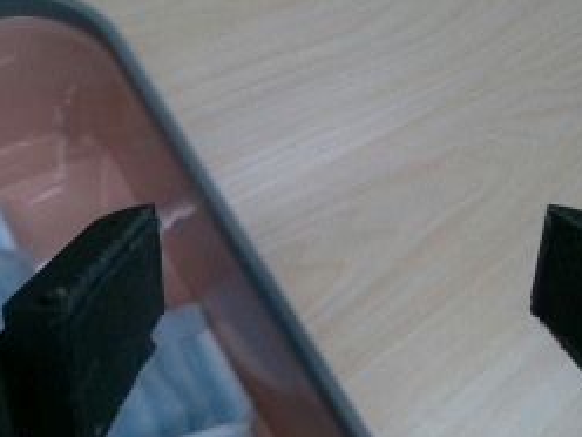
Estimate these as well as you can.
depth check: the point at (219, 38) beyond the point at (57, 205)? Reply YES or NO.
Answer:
YES
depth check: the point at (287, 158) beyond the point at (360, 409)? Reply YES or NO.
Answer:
YES
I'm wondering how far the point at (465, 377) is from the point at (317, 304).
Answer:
8.8 cm
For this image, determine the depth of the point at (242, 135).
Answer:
29.6 cm
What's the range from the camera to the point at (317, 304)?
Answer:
26.6 cm
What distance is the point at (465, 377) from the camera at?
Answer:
26.9 cm
